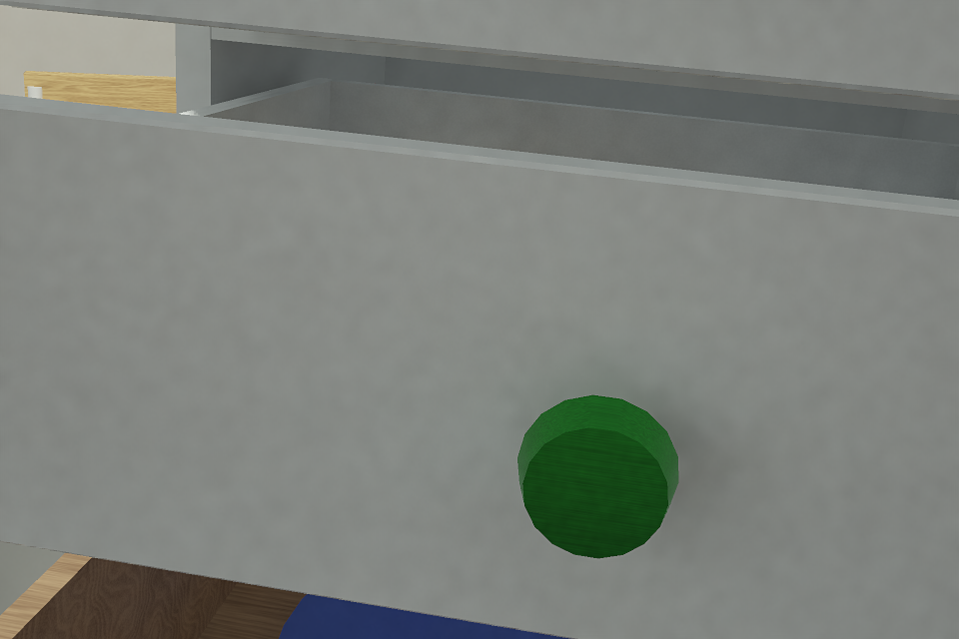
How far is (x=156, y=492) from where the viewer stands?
211mm

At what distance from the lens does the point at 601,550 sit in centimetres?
16.7

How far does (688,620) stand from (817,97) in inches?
7.68

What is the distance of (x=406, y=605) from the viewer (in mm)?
210

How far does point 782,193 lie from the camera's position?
0.172 m

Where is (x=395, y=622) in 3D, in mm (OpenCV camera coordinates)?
(-32, 115, 376)

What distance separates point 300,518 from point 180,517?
0.027 meters

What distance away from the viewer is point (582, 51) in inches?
7.72

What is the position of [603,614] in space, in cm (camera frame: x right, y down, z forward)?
(2.5, 6.0, 20.3)

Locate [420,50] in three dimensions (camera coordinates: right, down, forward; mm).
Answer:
(-20, -92, 341)

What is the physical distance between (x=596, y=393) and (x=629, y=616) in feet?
0.161

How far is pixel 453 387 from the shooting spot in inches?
7.58

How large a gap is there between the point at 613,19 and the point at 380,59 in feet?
1.352

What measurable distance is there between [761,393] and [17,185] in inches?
5.82

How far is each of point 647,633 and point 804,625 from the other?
31mm

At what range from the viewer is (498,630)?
0.383 m

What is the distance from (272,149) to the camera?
183 millimetres

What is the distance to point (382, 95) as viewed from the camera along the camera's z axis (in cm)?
43.9
